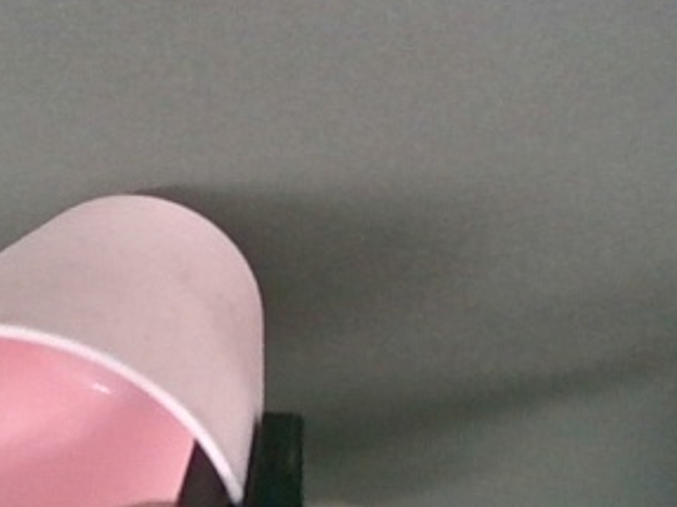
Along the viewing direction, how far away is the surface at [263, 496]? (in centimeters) 13.5
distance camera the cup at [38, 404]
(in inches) 7.5
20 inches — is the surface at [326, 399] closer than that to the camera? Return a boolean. True
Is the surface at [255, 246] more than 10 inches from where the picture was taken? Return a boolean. False
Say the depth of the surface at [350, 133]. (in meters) 0.211
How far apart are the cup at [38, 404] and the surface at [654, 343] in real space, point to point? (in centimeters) 14.7
